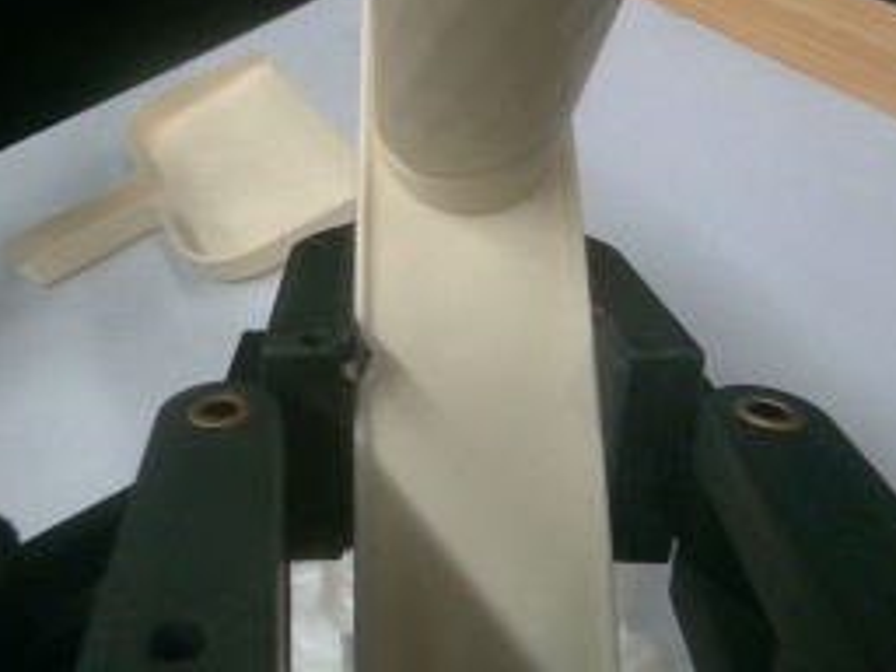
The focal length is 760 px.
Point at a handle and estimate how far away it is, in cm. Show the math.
Position in the image: (61, 243)
Opposite edges: (16, 269), (156, 197)
Size in pixels = sqrt((156 - 16)**2 + (269 - 197)**2) = 157 px
Real size ~ 7.9 cm
Depth = focal length * real size / size in pixels = 760 * 7.9 / 157 = 38.2 cm
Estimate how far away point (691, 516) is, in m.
0.075
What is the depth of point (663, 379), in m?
0.078
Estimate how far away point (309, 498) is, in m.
0.082
